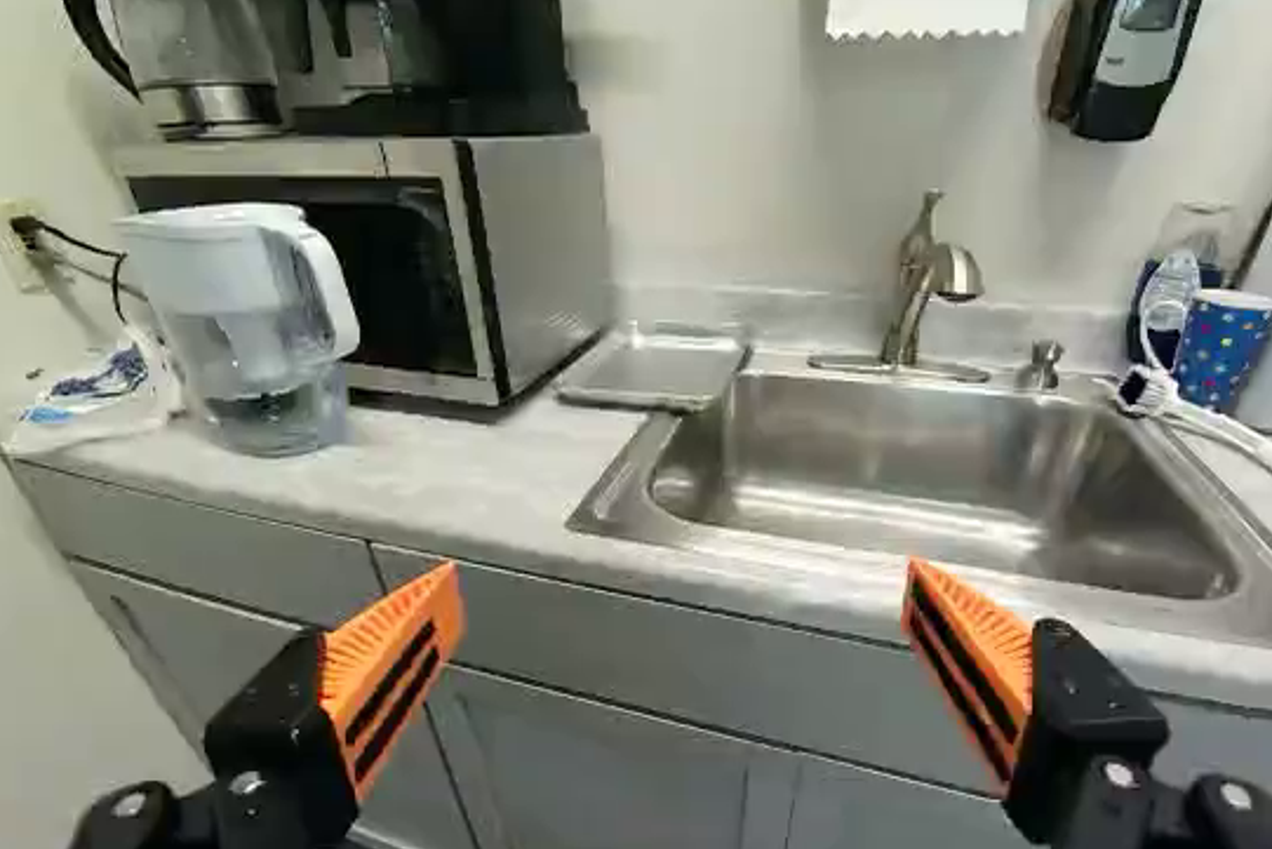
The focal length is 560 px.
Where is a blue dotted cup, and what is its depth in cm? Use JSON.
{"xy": [1223, 346], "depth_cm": 65.1}
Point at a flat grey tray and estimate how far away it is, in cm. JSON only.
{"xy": [650, 365], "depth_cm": 83.2}
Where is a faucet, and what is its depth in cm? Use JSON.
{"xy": [915, 306], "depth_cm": 76.0}
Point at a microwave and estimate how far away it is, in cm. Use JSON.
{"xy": [537, 259], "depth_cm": 71.7}
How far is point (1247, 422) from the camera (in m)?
0.67
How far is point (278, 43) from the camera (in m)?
0.68
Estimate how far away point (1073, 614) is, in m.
0.42
